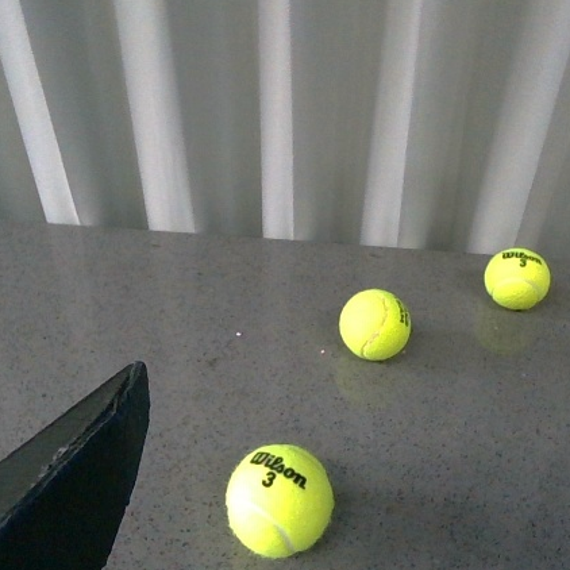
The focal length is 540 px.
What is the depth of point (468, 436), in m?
0.439
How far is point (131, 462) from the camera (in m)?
0.092
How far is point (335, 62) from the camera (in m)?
0.609
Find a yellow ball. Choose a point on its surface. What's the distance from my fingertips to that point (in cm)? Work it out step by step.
Where the fingertips would meet: at (362, 386), depth ≈ 10.2 cm
Yellow ball: at (278, 490), depth ≈ 32.1 cm
Ahead = object depth − fingertip depth = 32.1 − 10.2 = 21.9 cm
Right of the fingertips ≈ -3.1 cm
Down from the fingertips ≈ 10.9 cm
Straight-line distance = √(ahead² + right² + down²) = √(21.9² + (-3.1)² + 10.9²) = 24.7 cm
